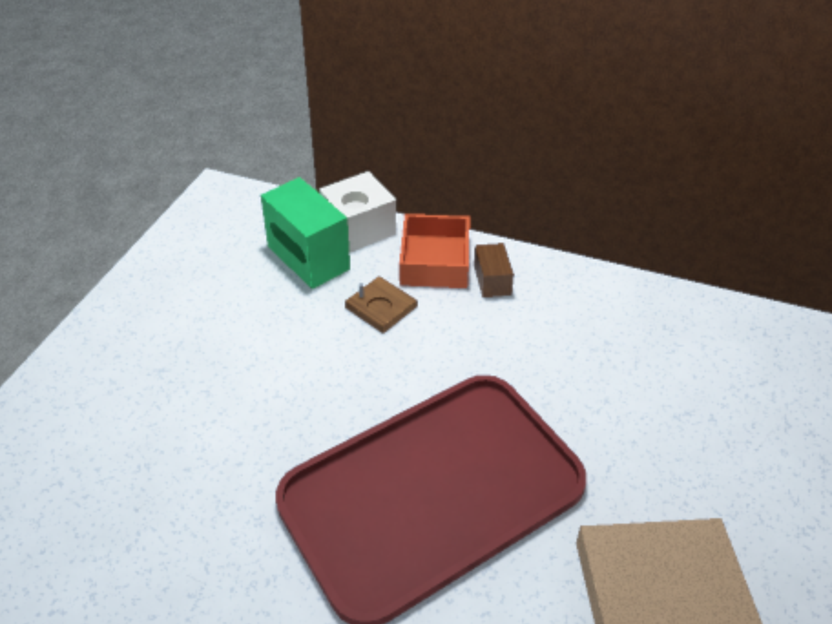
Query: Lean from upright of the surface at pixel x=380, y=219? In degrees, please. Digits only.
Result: 0
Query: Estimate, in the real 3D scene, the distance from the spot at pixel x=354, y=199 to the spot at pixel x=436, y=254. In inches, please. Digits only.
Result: 4.9
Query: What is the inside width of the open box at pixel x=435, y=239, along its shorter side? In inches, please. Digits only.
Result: 2.8
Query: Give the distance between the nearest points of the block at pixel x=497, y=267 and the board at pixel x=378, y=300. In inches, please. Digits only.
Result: 3.0
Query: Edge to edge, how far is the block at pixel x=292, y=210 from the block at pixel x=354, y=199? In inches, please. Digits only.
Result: 0.5
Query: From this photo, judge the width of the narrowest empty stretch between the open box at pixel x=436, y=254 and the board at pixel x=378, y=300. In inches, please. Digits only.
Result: 0.5
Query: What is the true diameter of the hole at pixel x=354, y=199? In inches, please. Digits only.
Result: 1.3
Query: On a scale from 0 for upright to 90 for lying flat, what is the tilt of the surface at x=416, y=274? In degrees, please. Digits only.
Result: 1
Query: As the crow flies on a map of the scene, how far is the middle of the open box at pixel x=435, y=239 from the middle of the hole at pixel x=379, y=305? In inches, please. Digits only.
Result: 4.3
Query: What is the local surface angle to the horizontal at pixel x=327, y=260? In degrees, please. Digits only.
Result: 90
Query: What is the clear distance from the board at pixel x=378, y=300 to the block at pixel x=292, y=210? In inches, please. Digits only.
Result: 1.6
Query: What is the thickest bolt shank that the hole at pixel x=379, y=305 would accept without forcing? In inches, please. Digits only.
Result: 1.1
